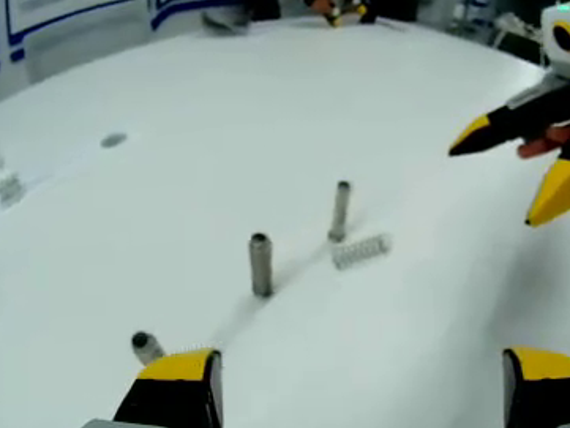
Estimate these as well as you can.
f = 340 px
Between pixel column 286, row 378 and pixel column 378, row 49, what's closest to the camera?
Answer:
pixel column 286, row 378
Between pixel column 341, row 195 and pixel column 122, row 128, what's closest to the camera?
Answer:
pixel column 341, row 195
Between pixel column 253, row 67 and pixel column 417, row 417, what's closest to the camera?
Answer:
pixel column 417, row 417
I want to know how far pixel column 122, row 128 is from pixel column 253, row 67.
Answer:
13.2 inches
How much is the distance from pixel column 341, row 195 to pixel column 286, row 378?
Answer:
5.7 inches
